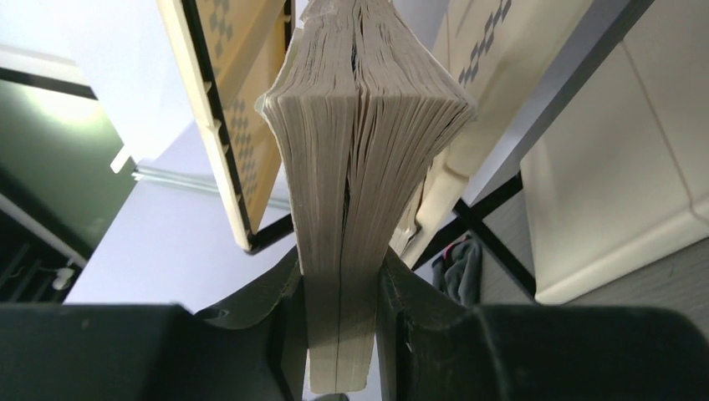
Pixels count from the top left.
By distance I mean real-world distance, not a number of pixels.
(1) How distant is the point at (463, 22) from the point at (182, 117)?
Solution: around 77.3 cm
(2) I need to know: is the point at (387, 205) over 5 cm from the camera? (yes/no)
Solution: yes
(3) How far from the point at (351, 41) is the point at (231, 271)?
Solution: around 90.8 cm
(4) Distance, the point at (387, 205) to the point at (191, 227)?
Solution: around 101.7 cm
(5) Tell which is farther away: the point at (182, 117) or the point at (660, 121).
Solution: the point at (182, 117)
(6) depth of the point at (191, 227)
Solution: around 100.2 cm
